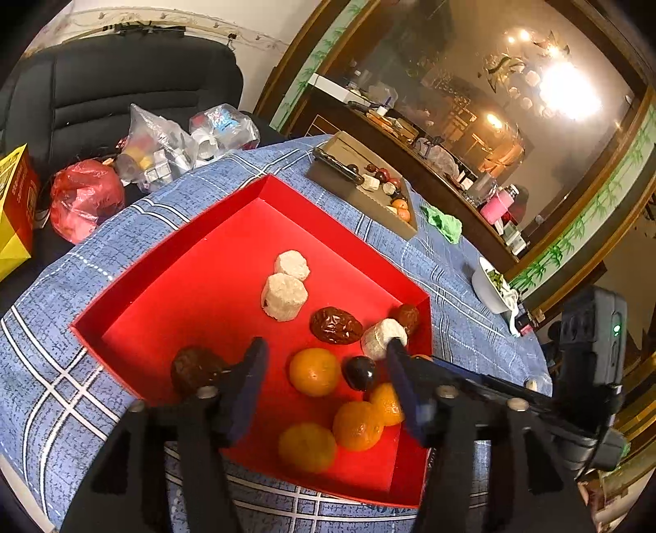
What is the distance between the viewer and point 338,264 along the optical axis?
273mm

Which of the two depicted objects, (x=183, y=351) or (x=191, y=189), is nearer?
(x=183, y=351)

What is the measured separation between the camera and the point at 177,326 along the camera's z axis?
13.8 cm

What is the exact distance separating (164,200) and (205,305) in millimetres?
116

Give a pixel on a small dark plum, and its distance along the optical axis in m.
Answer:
(358, 373), 0.178 m

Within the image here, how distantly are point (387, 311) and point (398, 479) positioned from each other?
0.175 m

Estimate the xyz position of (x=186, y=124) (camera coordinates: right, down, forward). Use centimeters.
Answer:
(-52.4, -56.4, 70.6)

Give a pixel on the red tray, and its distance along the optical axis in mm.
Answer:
(230,245), 203 mm

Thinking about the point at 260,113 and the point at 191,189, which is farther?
the point at 260,113

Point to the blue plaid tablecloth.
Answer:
[61,393]

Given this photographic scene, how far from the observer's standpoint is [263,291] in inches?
7.32

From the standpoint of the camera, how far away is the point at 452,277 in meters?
0.450

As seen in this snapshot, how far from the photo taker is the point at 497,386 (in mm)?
162

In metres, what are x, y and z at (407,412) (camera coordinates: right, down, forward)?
(0.027, 0.047, 0.074)

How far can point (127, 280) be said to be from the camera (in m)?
0.110

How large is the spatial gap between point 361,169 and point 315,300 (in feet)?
1.408

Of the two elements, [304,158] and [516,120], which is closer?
[304,158]

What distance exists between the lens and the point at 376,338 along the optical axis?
0.671 feet

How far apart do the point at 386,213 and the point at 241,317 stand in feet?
0.937

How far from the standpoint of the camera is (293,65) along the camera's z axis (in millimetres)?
974
